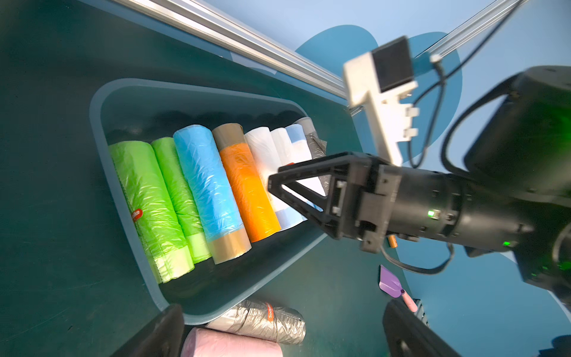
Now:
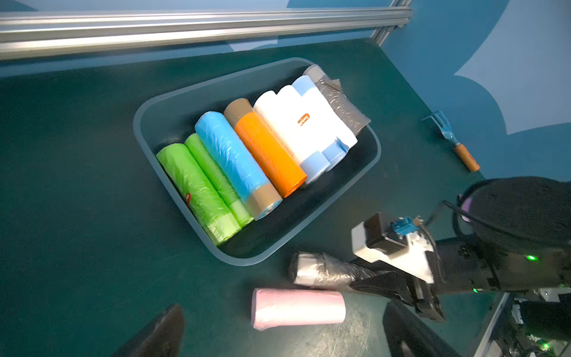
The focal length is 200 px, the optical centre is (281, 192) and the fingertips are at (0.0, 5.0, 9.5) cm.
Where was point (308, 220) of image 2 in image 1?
[269, 278]
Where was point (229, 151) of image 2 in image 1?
[209, 179]
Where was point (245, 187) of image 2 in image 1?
[216, 225]
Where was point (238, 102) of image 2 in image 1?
[233, 127]
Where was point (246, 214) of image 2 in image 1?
[205, 253]
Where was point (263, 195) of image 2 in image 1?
[235, 240]
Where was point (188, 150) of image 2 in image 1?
[154, 155]
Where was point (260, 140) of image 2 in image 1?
[244, 176]
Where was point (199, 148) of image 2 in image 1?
[169, 157]
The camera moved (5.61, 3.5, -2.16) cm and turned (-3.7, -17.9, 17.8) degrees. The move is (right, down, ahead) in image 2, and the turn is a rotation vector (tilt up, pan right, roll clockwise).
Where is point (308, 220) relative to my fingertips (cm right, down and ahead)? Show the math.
Match in image 1: (269, 278)
Lens distortion: small
Corrected for the turn = (269, 278) rotated by (3.7, 17.9, -17.8) degrees = (357, 257)
Parallax in x = 357 − 308 = 49 px
Pixels from centre = 357 − 281 = 76 px
Depth = (focal length × move right − pixels from centre × move ahead) / parallax = (200 × 5.61 − 76 × (-2.16)) / 49 = (1122 − (-164.16)) / 49 = 1286.16 / 49 = 26.2 cm
Right of the camera ≈ 3.5 cm
Down from the camera ≈ 3.5 cm
From the fingertips = (right, down, depth) − fingertips = (3.5, 3.5, 26.2) − (0.0, 5.0, 9.5) = (3.5, -1.5, 16.7) cm
Would the fingertips close on that exact spot? no
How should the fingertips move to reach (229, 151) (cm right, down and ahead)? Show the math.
Match in image 1: (209, 179)
Lens distortion: small
Corrected for the turn = (209, 179) rotated by (3.7, 17.9, -17.8) degrees = (271, 179)
Parallax in x = 271 − 229 = 42 px
Pixels from centre = 271 − 281 = -10 px
Depth = (focal length × move right − pixels from centre × move ahead) / parallax = (200 × 5.61 − (-10) × (-2.16)) / 42 = (1122 − 21.6) / 42 = 1100.4 / 42 = 26.2 cm
Right of the camera ≈ -6.9 cm
Down from the camera ≈ -5.1 cm
From the fingertips = (right, down, depth) − fingertips = (-6.9, -5.1, 26.2) − (0.0, 5.0, 9.5) = (-6.9, -10.1, 16.7) cm
Would the fingertips close on that exact spot? no
